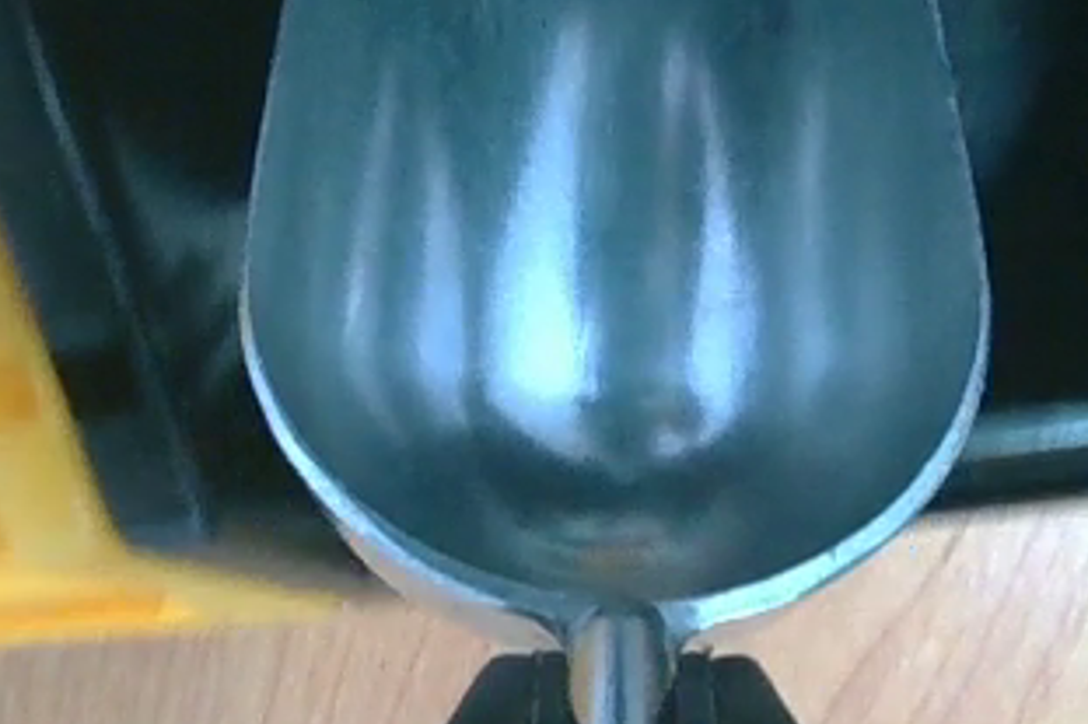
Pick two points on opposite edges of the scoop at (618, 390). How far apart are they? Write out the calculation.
True span ≈ 5.5 cm
Endpoints: (251, 357), (969, 423)
Span in the image = sqrt((969 - 251)^2 + (423 - 357)^2) = 721 px
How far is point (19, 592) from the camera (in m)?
0.168
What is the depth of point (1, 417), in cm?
11.6
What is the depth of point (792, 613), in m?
0.212
